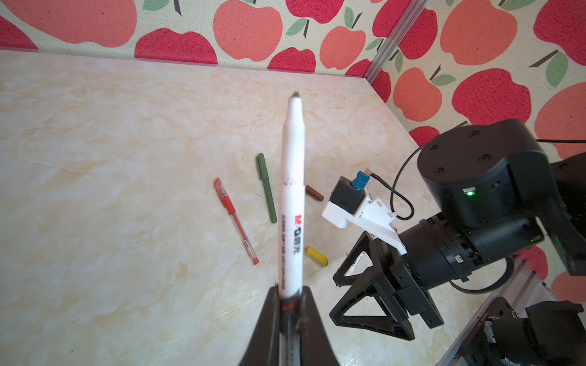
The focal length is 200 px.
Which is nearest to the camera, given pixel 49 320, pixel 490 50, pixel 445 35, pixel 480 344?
pixel 49 320

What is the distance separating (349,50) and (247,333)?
2.680 feet

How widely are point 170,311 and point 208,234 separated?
0.324 feet

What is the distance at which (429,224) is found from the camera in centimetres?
20.3

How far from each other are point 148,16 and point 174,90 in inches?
5.89

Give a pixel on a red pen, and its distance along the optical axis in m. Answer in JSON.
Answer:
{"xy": [236, 220], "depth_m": 0.334}

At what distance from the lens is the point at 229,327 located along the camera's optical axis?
26.3 cm

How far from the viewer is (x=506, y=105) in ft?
1.794

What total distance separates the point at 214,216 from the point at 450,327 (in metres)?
0.463

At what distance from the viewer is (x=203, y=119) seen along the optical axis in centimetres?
42.3

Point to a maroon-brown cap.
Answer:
(314, 193)

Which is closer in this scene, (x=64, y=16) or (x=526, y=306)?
(x=64, y=16)

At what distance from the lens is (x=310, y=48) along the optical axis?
25.84 inches

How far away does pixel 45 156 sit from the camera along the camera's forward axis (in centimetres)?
29.0

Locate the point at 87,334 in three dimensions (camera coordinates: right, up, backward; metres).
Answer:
(-0.216, -0.155, -0.218)

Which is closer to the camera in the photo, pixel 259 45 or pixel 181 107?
pixel 181 107

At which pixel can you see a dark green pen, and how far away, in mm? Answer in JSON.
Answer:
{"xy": [268, 194], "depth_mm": 376}

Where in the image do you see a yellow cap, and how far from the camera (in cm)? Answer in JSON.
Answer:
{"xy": [316, 256], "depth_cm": 35.0}

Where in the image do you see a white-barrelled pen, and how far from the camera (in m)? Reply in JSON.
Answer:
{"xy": [291, 196], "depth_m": 0.075}

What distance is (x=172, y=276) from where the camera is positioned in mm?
270

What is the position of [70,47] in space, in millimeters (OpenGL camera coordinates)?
(-434, 245, -405)

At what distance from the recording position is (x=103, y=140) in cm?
32.9
